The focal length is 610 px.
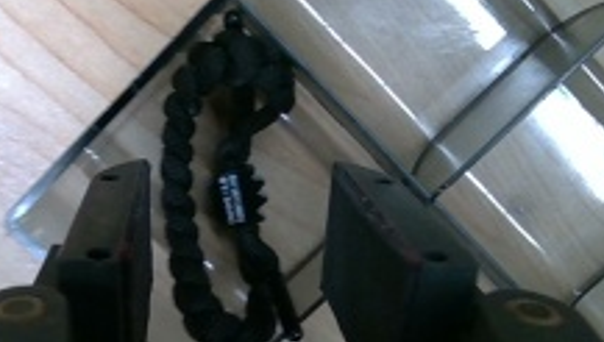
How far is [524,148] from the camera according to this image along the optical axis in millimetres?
164

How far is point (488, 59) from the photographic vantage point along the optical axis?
0.16 metres

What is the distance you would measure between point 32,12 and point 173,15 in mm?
35

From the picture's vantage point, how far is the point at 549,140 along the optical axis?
0.17m

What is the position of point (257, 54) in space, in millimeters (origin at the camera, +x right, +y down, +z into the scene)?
(-9, -24, 124)

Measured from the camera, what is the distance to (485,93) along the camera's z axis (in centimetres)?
16.0

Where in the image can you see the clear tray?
(379, 68)

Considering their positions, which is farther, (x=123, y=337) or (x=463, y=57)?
(x=463, y=57)

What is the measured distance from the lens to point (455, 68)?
158 mm

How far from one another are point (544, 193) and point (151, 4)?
0.360ft

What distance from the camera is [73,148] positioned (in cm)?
14.7

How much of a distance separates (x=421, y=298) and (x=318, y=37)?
0.09 m

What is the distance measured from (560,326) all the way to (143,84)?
0.10 meters

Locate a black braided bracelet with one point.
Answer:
[224,198]

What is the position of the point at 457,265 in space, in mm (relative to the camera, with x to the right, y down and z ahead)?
(18, 11, 77)

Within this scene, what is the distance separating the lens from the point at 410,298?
3.05 inches

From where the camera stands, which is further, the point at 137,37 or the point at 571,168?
the point at 571,168

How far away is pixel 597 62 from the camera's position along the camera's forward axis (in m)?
0.16

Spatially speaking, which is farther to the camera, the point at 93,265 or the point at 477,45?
the point at 477,45
